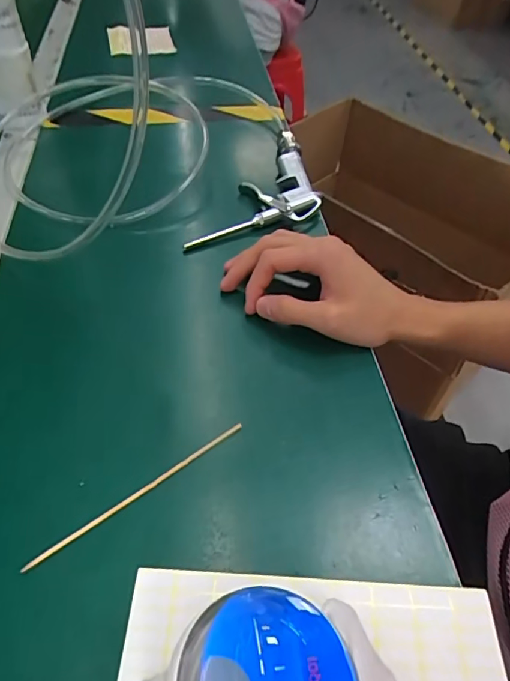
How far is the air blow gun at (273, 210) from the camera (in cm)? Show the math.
Opposite edges: (289, 129), (184, 253)
True span ≈ 16.5 cm
Apparent span = √((289 − 184)² + (253 − 129)²) = 162 px
Focal length ≈ 470 px
Depth = focal length × true span / apparent span = 470 × 16.5 / 162 = 47.9 cm
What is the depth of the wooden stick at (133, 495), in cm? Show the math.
Opposite edges: (20, 572), (241, 425)
True span ≈ 16.3 cm
Apparent span = √((241 − 20)² + (572 − 425)²) = 265 px
Depth = focal length × true span / apparent span = 470 × 16.3 / 265 = 28.9 cm
